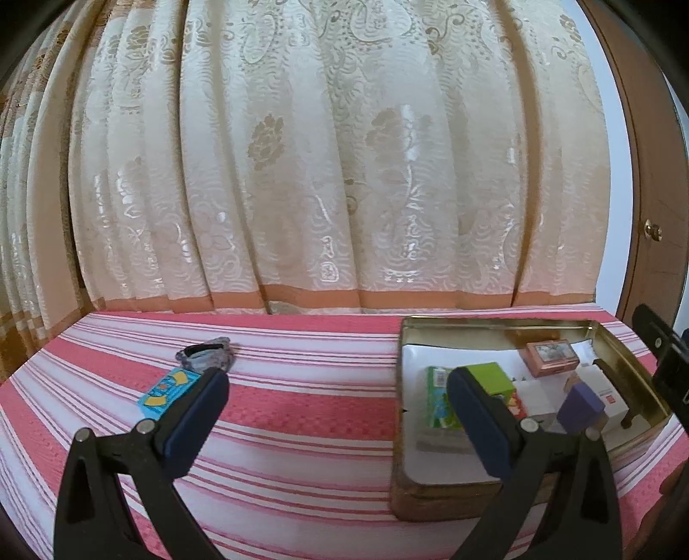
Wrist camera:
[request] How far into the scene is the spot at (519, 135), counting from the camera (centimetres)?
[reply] approximately 27.0 centimetres
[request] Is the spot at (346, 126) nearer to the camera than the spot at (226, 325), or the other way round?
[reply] the spot at (346, 126)
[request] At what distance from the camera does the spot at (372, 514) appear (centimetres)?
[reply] approximately 12.6 centimetres
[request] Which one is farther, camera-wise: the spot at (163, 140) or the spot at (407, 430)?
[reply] the spot at (163, 140)
